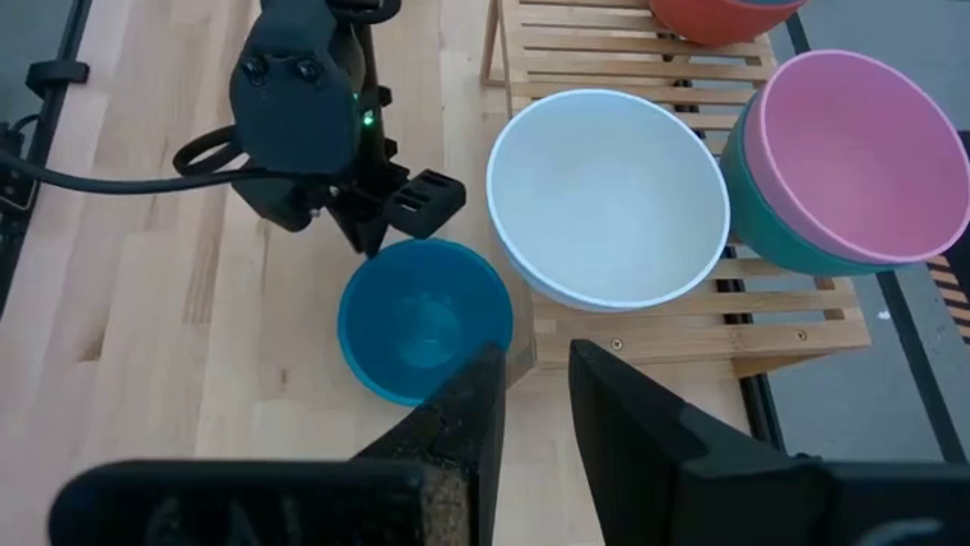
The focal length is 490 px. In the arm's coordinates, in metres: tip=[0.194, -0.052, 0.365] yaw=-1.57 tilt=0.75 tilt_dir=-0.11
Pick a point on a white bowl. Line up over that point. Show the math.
White bowl: pixel (611, 211)
Spot straight below the gripper: (462, 447)
Offset right in the image: about 0.092 m
Offset up in the image: about 0.148 m
Image right, in the arm's axes = (cos(yaw), sin(yaw)) = (cos(-1.57), sin(-1.57)) = (0.001, -1.000)
Image up, in the arm's axes = (-sin(yaw), cos(yaw)) = (1.000, 0.001)
Move = offset right * image right + offset up * image up = 0.092 * (0.001, -1.000) + 0.148 * (1.000, 0.001) = (0.148, -0.092) m
New position = tip + move = (0.194, -0.052) + (0.148, -0.092) = (0.342, -0.144) m
Length of the move = sqrt(0.148^2 + (-0.092)^2) = 0.174 m
Already lined up (within 0.02 m)? 0.174 >= 0.02, so no
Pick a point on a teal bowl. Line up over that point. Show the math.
Teal bowl: pixel (763, 229)
Spot straight below the gripper: (462, 447)
Offset right in the image: about 0.180 m
Offset up in the image: about 0.122 m
Image right, in the arm's axes = (cos(yaw), sin(yaw)) = (cos(-1.57), sin(-1.57)) = (0.001, -1.000)
Image up, in the arm's axes = (-sin(yaw), cos(yaw)) = (1.000, 0.001)
Move = offset right * image right + offset up * image up = 0.180 * (0.001, -1.000) + 0.122 * (1.000, 0.001) = (0.122, -0.180) m
New position = tip + move = (0.194, -0.052) + (0.122, -0.180) = (0.316, -0.232) m
Length of the move = sqrt(0.122^2 + (-0.180)^2) = 0.217 m
Already lined up (within 0.02 m)? 0.217 >= 0.02, so no
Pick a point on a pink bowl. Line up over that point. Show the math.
Pink bowl: pixel (857, 156)
Spot straight below the gripper: (462, 447)
Offset right in the image: about 0.270 m
Offset up in the image: about 0.188 m
Image right, in the arm's axes = (cos(yaw), sin(yaw)) = (cos(-1.57), sin(-1.57)) = (0.001, -1.000)
Image up, in the arm's axes = (-sin(yaw), cos(yaw)) = (1.000, 0.001)
Move = offset right * image right + offset up * image up = 0.270 * (0.001, -1.000) + 0.188 * (1.000, 0.001) = (0.188, -0.270) m
New position = tip + move = (0.194, -0.052) + (0.188, -0.270) = (0.382, -0.322) m
Length of the move = sqrt(0.188^2 + (-0.270)^2) = 0.329 m
Already lined up (within 0.02 m)? 0.329 >= 0.02, so no
